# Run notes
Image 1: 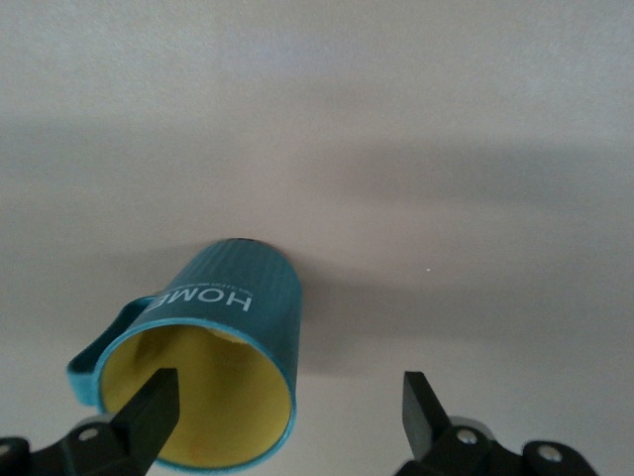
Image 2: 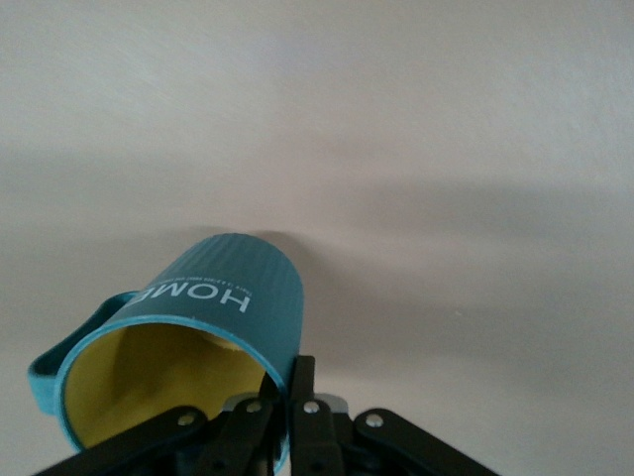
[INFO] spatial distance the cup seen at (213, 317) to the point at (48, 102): 190 mm
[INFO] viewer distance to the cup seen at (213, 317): 129 mm
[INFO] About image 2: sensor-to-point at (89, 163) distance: 233 mm
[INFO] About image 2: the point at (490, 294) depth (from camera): 246 mm
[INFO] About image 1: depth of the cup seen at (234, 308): 161 mm
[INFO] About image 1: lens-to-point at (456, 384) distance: 266 mm
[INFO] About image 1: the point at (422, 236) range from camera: 229 mm
